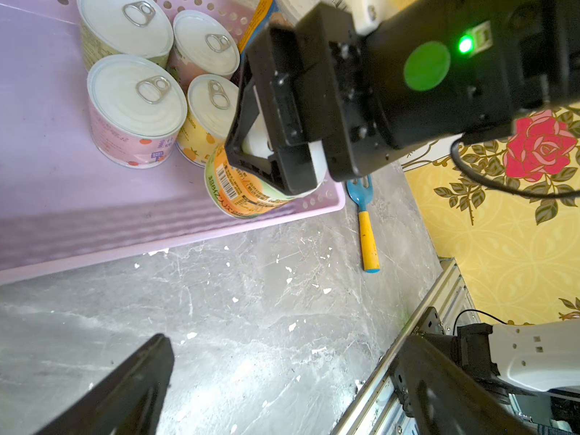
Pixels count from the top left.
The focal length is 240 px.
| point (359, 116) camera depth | 0.104 m |
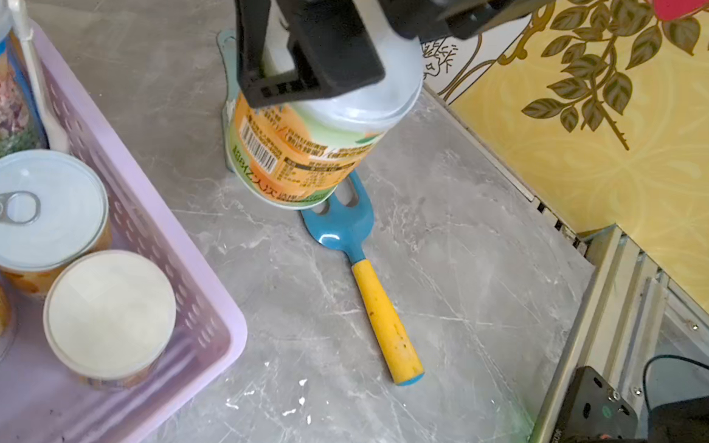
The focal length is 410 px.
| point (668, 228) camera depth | 0.558 m |
